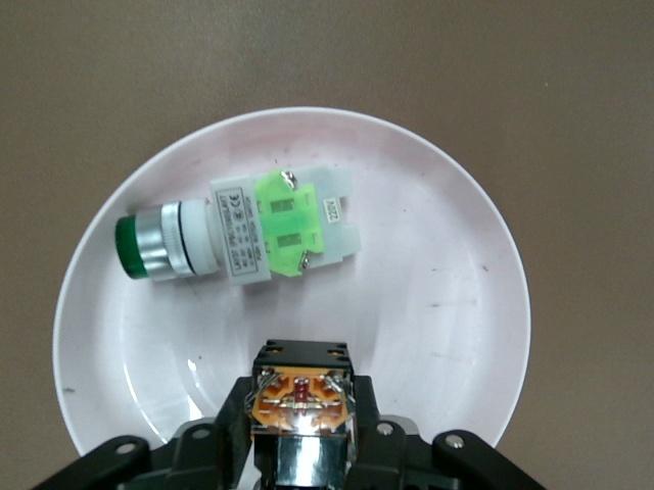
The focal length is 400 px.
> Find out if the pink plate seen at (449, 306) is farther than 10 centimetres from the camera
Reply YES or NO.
YES.
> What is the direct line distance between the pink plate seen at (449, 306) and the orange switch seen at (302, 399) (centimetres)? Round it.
8 centimetres.
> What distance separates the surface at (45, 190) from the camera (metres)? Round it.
0.15 metres.
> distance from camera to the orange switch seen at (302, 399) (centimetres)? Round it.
13 centimetres.
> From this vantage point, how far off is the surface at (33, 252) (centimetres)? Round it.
15 centimetres.
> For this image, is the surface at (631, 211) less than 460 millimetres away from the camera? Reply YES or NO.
YES.
